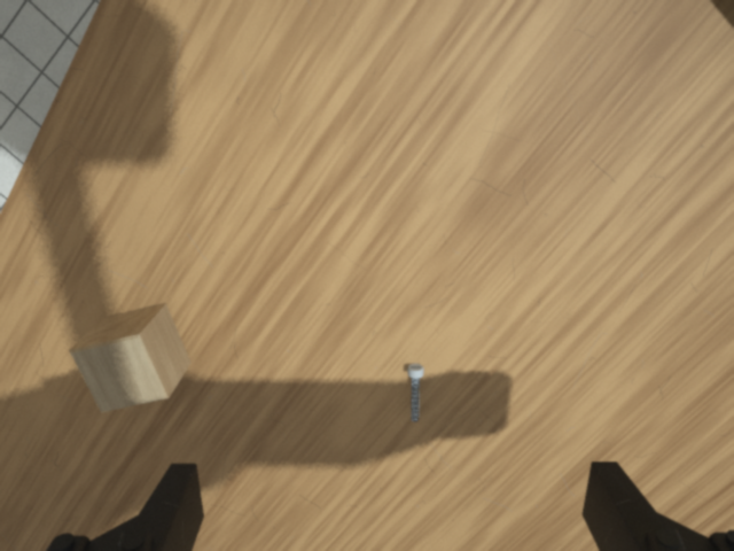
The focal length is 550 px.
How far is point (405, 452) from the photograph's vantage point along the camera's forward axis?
216mm

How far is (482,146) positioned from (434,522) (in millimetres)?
155

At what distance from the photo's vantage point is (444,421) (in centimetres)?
21.0

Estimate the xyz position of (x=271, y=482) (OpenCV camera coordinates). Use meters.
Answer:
(-0.039, 0.084, 0.223)

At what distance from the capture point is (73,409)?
0.697ft

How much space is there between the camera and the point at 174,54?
16.4 cm

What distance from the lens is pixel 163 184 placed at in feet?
0.586

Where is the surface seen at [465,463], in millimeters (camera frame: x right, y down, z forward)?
(39, 74, 217)

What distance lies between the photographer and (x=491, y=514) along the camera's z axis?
0.742 ft

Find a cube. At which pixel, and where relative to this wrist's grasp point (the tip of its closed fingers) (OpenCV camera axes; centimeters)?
[132, 358], offset (-8.2, -3.1, 2.7)

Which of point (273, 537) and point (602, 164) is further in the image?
point (273, 537)

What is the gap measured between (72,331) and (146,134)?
79 millimetres

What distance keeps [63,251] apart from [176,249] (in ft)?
0.129

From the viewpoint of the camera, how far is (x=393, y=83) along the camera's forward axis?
0.165 meters

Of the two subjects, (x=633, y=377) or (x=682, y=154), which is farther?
(x=633, y=377)

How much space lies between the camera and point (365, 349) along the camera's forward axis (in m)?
0.199

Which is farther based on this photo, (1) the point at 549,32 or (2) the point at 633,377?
(2) the point at 633,377

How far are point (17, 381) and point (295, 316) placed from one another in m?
0.111

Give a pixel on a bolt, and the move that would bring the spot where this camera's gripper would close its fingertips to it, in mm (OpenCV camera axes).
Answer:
(415, 377), offset (10, -21, 49)
